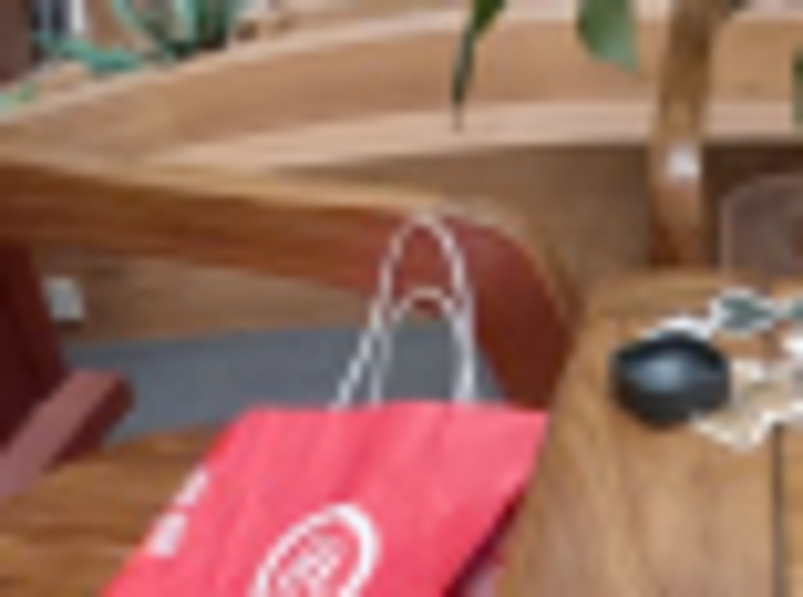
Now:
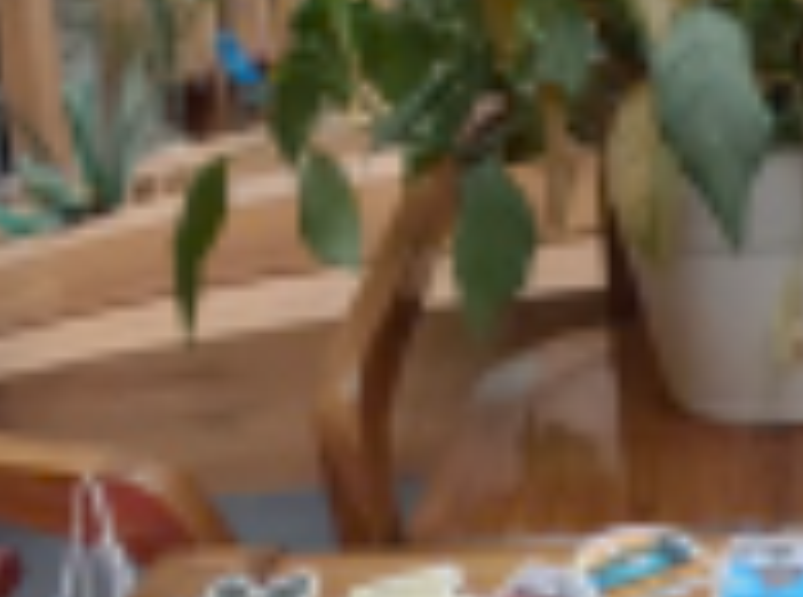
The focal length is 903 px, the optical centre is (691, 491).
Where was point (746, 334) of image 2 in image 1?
out of view
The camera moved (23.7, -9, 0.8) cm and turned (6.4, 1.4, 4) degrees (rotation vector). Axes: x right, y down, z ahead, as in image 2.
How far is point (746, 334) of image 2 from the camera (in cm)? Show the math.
Same point in image 1: out of view, so can't triangulate
Depth ≈ 78.6 cm
